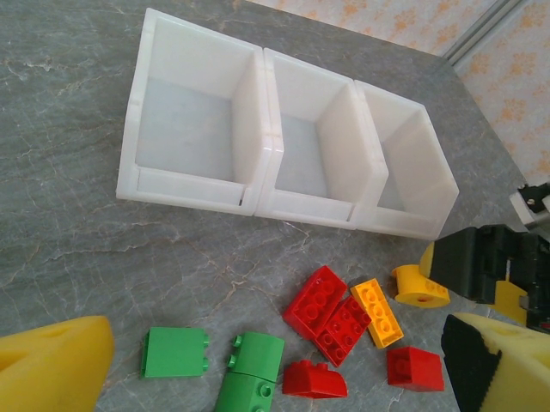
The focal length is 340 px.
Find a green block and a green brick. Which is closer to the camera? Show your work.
Green block: pixel (173, 349), depth: about 23.2 cm
Green brick: pixel (256, 356), depth: about 25.8 cm
Depths: 23.2 < 25.8
Closer to the camera: green block
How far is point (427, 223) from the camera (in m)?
0.401
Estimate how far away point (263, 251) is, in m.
0.337
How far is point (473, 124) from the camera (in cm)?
69.0
